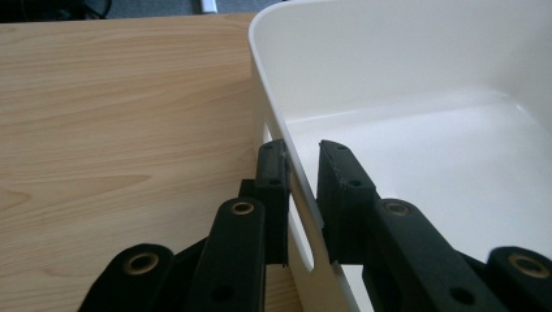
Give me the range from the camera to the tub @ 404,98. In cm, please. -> ~25.4 cm
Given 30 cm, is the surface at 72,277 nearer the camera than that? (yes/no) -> yes
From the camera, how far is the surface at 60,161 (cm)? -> ~19.4 cm
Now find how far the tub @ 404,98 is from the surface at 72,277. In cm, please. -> ~27.6 cm
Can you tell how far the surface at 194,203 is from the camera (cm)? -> ~18.6 cm
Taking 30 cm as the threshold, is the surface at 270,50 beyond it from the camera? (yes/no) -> no
